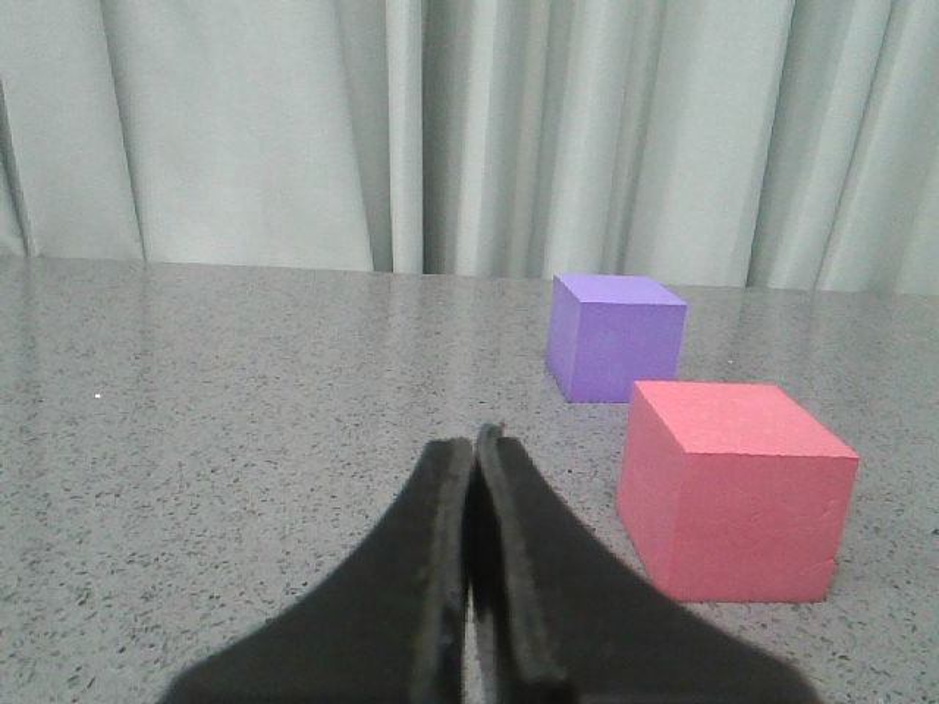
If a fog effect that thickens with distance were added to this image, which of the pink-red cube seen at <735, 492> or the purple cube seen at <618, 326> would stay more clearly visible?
The pink-red cube
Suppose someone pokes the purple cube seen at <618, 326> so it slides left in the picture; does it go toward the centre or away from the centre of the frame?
Toward the centre
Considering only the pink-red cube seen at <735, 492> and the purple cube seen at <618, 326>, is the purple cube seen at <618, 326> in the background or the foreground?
The background
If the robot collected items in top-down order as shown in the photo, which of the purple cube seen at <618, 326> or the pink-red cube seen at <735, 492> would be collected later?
The pink-red cube
